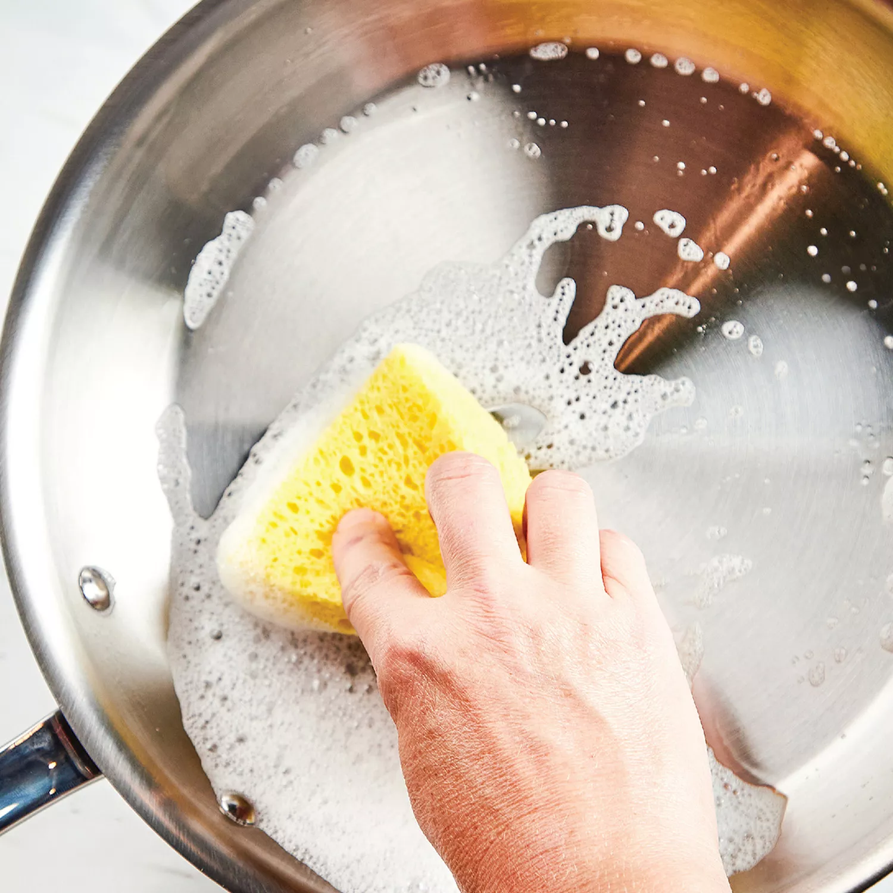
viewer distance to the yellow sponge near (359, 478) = 33.9 centimeters
